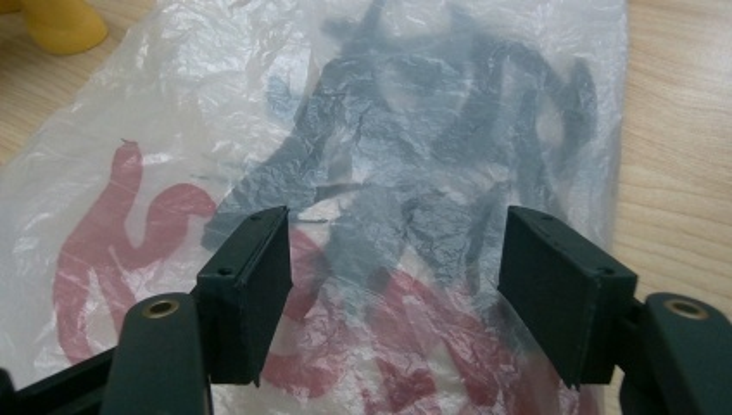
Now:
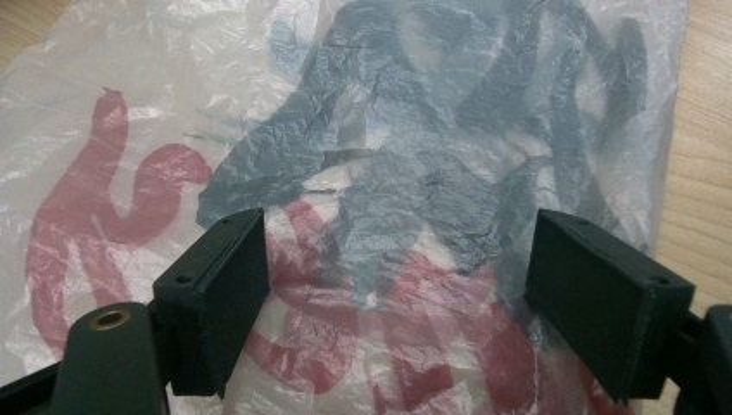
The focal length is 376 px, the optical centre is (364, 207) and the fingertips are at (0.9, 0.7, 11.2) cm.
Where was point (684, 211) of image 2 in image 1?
[648, 238]
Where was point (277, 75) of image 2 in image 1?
[273, 122]
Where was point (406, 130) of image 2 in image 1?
[387, 163]
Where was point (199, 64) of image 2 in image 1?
[205, 116]
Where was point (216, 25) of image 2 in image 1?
[220, 82]
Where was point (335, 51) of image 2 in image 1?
[323, 99]
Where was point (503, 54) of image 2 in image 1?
[471, 93]
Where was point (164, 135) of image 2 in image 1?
[174, 177]
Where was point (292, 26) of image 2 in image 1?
[286, 81]
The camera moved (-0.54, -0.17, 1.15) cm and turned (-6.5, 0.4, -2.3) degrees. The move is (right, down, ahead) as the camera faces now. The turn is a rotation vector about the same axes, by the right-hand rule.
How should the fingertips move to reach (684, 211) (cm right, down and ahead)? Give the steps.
Same point in image 1: (648, 238)
Lens distortion: small
Corrected for the turn = (648, 238) rotated by (6.5, -0.4, 2.3) degrees = (642, 206)
Shift in x = 642 - 684 = -42 px
Pixels from centre = 642 - 364 = 278 px
Depth = (focal length × move right - pixels from centre × move ahead) / shift = (376 × (-0.54) - 278 × 1.15) / (-42) = (-203.04 - 319.7) / (-42) = -522.74 / (-42) = 12.4 cm
Right of the camera = (x - centre x) × depth / focal length = (684 - 364) × 12.4 / 376 = 10.6 cm
Down from the camera = (y - centre y) × depth / focal length = (211 - 207) × 12.4 / 376 = 0.1 cm
From the fingertips = (right, down, depth) - fingertips = (10.6, 0.1, 12.4) - (0.9, 0.7, 11.2) = (9.7, -0.6, 1.2) cm
Between the fingers? no
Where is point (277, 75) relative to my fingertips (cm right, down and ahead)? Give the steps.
Same point in image 1: (273, 122)
Lens distortion: small
Corrected for the turn = (273, 122) rotated by (6.5, -0.4, 2.3) degrees = (272, 72)
Shift in x = 272 - 277 = -5 px, too small to triangulate
Estimated depth ≈ 12.8 cm
Right of the camera = (x - centre x) × depth / focal length = (277 - 364) × 12.8 / 376 = -3.0 cm
Down from the camera = (y - centre y) × depth / focal length = (75 - 207) × 12.8 / 376 = -4.5 cm
From the fingertips = (right, down, depth) - fingertips = (-3.0, -4.5, 12.8) - (0.9, 0.7, 11.2) = (-3.9, -5.2, 1.6) cm
Between the fingers? no
